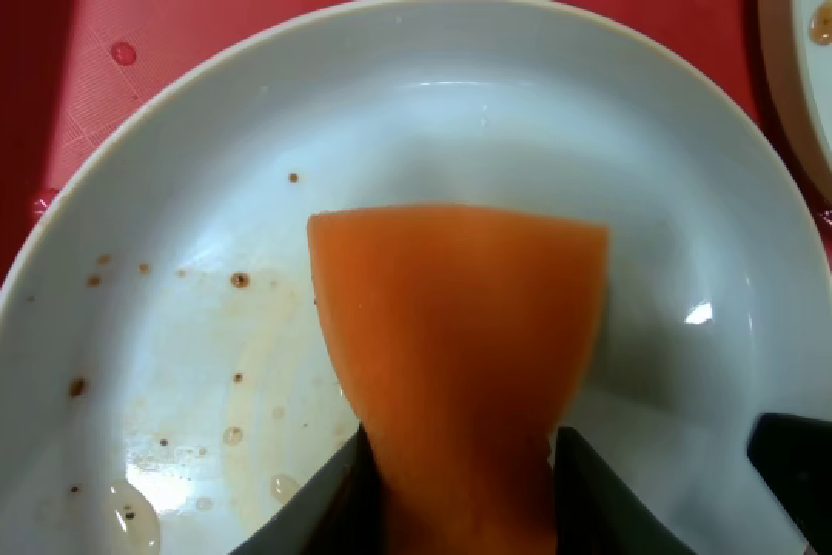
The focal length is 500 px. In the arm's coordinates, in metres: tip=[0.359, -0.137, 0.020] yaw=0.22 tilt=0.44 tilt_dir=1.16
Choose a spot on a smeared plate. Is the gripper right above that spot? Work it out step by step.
Smeared plate: pixel (507, 105)
Going straight down, the gripper lands at: (464, 456)
Error right in the picture ≈ 0.015 m
Error up in the picture ≈ 0.070 m
Picture right, in the arm's axes = (cos(yaw), sin(yaw)) = (cos(0.22), sin(0.22)) = (0.976, 0.218)
Picture up, in the arm's axes = (-sin(yaw), cos(yaw)) = (-0.218, 0.976)
Move = error right × picture right + error up × picture up = 0.015 × (0.976, 0.218) + 0.070 × (-0.218, 0.976) = (-0.001, 0.072) m
New position = tip + move = (0.359, -0.137) + (-0.001, 0.072) = (0.358, -0.065) m
Length of the move = √((-0.001)² + 0.072²) = 0.072 m
Lined up (within 0.02 m)? 0.072 ≥ 0.02, so no
